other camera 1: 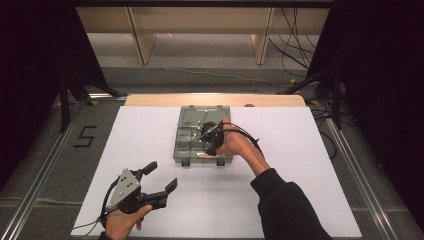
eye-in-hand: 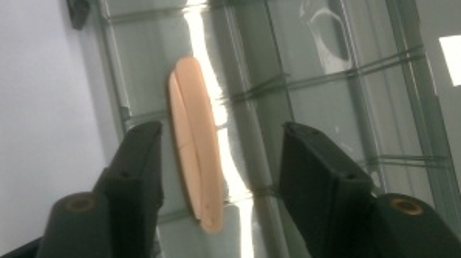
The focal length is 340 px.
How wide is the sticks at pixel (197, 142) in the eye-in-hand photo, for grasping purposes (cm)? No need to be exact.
2

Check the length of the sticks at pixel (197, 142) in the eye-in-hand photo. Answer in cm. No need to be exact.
8

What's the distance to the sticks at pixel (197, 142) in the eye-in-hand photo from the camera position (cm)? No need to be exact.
15

